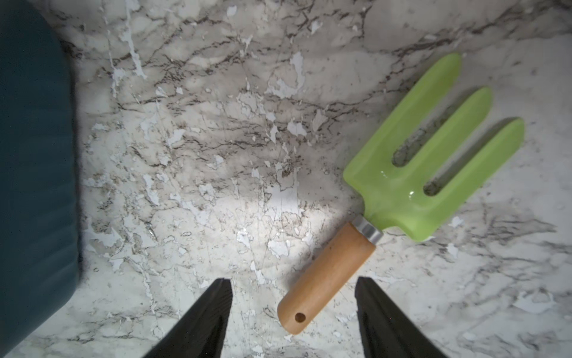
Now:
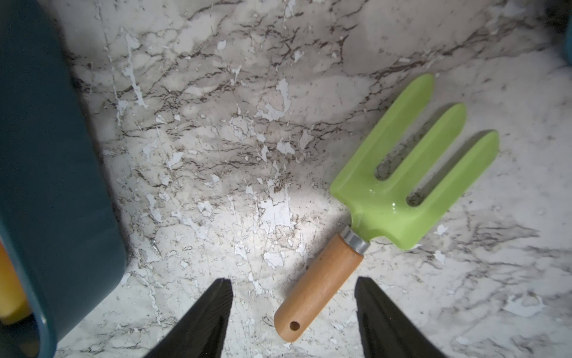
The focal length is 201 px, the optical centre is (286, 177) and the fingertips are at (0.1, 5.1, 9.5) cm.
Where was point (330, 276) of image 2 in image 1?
[340, 266]
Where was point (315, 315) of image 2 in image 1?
[321, 307]
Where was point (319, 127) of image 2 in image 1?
[334, 107]
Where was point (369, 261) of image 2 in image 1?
[379, 253]
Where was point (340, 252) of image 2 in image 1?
[352, 241]
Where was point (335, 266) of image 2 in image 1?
[346, 256]
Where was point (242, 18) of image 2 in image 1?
out of view
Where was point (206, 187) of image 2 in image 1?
[209, 169]
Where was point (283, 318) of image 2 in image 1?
[287, 310]
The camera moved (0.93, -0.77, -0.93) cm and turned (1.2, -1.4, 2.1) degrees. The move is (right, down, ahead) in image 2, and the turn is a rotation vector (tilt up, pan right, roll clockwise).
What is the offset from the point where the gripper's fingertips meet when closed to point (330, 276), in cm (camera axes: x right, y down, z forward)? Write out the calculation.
In image 1: (340, 266)
Lens distortion: small
Corrected for the turn = (340, 266) rotated by (-1.2, 1.4, -2.1) degrees = (349, 270)
Parallax in x = 349 - 330 = 19 px
Pixels from centre = 349 - 286 = 63 px
Depth = (focal length * move right - pixels from centre * move ahead) / parallax = (201 * 0.93 - 63 * (-0.93)) / 19 = (186.93 - (-58.59)) / 19 = 245.52 / 19 = 12.9 cm
Right of the camera ≈ 2.8 cm
Down from the camera ≈ 5.9 cm
Offset = (right, down, depth) - fingertips = (2.8, 5.9, 12.9) - (0.1, 5.1, 9.5) = (2.7, 0.8, 3.4) cm
Between the fingers? no
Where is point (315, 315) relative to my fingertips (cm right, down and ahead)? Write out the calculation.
In image 1: (321, 307)
Lens distortion: small
Corrected for the turn = (321, 307) rotated by (-1.2, 1.4, -2.1) degrees = (332, 312)
Parallax in x = 332 - 315 = 17 px
Pixels from centre = 332 - 286 = 46 px
Depth = (focal length * move right - pixels from centre * move ahead) / parallax = (201 * 0.93 - 46 * (-0.93)) / 17 = (186.93 - (-42.78)) / 17 = 229.71 / 17 = 13.5 cm
Right of the camera ≈ 1.9 cm
Down from the camera ≈ 8.7 cm
Offset = (right, down, depth) - fingertips = (1.9, 8.7, 13.5) - (0.1, 5.1, 9.5) = (1.8, 3.6, 4.0) cm
Between the fingers? no
